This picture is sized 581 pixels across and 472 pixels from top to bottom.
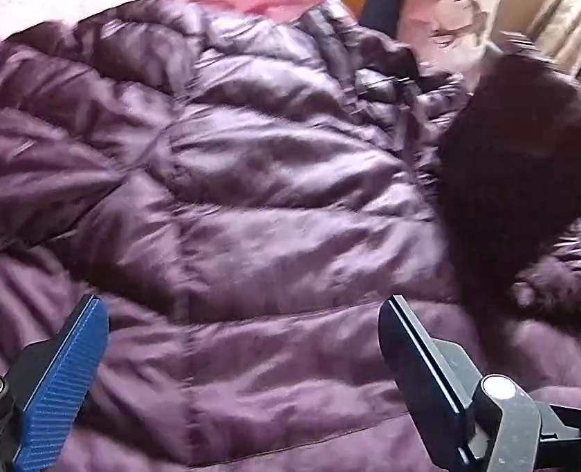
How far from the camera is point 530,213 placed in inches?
7.93

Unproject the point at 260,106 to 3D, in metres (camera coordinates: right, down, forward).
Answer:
(-0.016, -0.072, 0.232)

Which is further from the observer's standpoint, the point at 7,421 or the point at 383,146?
the point at 383,146

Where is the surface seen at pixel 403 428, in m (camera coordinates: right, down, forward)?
(0.042, 0.070, 0.140)

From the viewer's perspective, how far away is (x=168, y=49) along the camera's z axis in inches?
8.47

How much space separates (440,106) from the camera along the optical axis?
32.2 cm

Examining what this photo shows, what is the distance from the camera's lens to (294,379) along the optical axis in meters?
0.141

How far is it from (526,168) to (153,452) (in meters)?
0.213

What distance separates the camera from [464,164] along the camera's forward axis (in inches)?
9.46

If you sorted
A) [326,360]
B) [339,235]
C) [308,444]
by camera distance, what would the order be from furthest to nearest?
1. [339,235]
2. [326,360]
3. [308,444]

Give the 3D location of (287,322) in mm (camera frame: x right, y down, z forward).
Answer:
(-1, 31, 153)

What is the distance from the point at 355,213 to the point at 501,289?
0.319 feet

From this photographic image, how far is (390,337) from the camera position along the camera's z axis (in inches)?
4.10

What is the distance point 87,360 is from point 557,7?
193.3 centimetres

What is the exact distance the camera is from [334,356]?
0.490 ft

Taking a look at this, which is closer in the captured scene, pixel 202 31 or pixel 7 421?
pixel 7 421

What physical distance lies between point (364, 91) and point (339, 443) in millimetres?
238

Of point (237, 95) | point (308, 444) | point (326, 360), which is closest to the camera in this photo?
point (308, 444)

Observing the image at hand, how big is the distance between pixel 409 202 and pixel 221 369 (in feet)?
0.459

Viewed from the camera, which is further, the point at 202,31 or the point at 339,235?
the point at 202,31

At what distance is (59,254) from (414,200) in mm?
179

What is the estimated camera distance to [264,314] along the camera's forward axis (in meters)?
0.152

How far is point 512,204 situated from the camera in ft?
0.693
